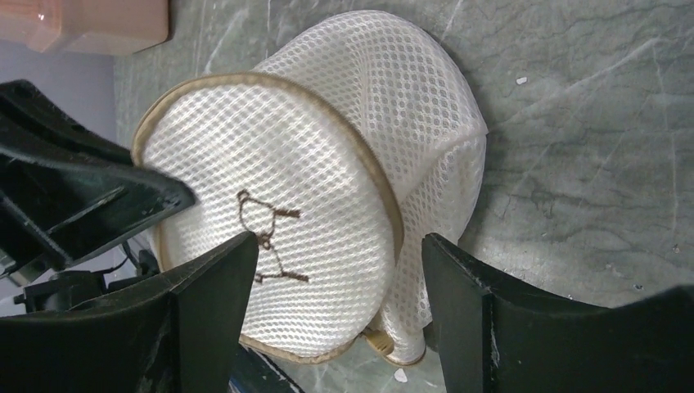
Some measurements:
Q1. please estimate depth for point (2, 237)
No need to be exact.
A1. Point (2, 237) lies at roughly 19 centimeters from the camera.

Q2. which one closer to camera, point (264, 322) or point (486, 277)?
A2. In the depth comparison of point (264, 322) and point (486, 277), the closer one is point (486, 277).

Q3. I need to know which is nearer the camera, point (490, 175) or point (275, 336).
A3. Between point (490, 175) and point (275, 336), the lens is nearest to point (490, 175).

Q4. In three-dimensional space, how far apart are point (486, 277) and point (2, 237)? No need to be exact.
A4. The actual distance between point (486, 277) and point (2, 237) is close to 24 centimeters.

